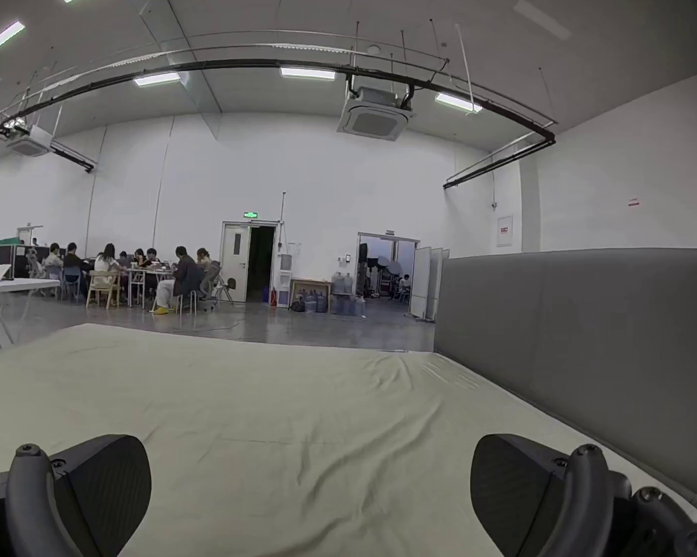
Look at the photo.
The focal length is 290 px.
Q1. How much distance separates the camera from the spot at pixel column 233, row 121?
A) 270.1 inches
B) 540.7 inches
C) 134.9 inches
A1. A)

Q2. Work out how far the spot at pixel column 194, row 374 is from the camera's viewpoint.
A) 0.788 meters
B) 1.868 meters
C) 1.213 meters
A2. A)

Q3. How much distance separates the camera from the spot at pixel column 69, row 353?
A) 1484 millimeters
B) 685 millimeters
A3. B)

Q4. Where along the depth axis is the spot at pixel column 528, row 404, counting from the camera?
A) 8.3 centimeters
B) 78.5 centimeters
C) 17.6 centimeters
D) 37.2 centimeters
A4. B)

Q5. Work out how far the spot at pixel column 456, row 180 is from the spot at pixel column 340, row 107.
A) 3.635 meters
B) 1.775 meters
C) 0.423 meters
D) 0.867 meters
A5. A)

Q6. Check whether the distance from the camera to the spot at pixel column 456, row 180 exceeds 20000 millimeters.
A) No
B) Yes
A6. A)

